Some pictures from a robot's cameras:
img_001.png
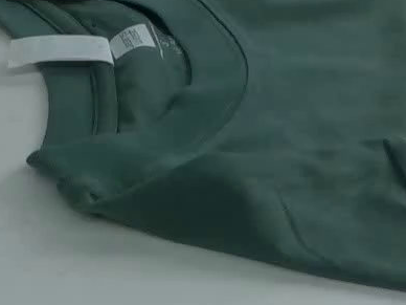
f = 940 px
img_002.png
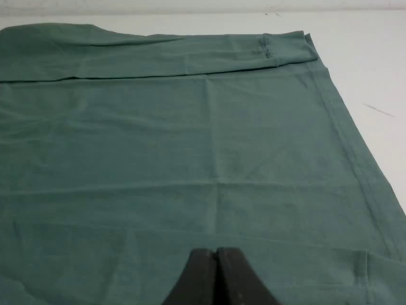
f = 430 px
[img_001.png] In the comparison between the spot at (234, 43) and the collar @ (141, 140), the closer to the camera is the collar @ (141, 140).
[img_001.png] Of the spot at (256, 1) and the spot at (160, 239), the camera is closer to the spot at (160, 239).
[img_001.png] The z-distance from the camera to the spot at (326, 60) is 0.43 m.
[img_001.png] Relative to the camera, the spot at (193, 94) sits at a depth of 0.41 m.
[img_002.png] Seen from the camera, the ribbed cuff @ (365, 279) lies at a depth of 0.29 m.
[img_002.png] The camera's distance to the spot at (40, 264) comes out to 0.31 m.
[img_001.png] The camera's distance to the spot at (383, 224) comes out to 0.34 m.
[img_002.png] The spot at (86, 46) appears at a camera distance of 0.63 m.
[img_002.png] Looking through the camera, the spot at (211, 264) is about 0.10 m away.
